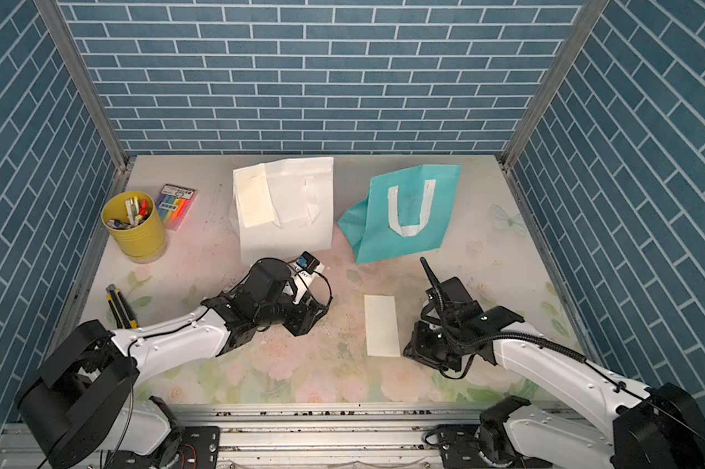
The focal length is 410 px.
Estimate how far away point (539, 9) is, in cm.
92.7
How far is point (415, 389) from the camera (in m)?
0.827
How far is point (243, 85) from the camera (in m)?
1.070
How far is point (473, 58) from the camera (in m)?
1.015
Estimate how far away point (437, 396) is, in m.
0.817
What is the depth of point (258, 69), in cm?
103.6
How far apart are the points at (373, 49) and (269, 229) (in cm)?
50.4
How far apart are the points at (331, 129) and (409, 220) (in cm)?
37.7
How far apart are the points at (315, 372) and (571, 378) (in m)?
0.480
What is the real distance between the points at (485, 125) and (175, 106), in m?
0.889
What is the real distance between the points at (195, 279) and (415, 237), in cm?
53.8
